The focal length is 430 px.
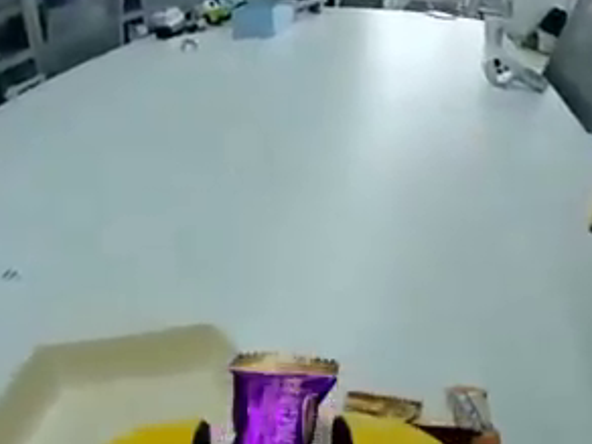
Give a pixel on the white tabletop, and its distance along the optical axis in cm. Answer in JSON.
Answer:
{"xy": [276, 189], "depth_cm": 42.1}

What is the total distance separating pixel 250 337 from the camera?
10.59 inches

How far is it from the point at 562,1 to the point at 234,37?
498.8 cm

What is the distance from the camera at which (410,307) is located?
0.943 feet

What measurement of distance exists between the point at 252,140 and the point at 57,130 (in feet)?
1.143

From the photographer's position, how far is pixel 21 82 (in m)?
1.917

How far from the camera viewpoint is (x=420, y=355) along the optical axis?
0.829 feet

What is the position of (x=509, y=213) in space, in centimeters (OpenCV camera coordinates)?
(20.6, -0.8, 37.5)

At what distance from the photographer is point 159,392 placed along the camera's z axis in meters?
0.225

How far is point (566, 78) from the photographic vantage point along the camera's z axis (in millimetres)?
909

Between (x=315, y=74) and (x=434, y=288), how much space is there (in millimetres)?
570

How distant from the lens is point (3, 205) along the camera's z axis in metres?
0.421

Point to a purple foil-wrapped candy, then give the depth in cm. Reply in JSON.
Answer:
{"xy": [276, 428], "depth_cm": 12.4}

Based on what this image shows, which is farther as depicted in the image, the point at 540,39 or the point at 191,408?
the point at 540,39

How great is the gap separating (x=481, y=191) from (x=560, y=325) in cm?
18.2

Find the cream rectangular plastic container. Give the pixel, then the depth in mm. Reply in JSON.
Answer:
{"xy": [84, 396], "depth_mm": 218}

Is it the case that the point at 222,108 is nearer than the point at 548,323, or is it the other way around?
the point at 548,323

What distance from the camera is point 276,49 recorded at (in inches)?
37.69

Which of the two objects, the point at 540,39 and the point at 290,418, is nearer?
the point at 290,418

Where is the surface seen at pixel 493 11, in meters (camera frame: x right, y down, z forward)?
(2.097, -2.187, 3.731)
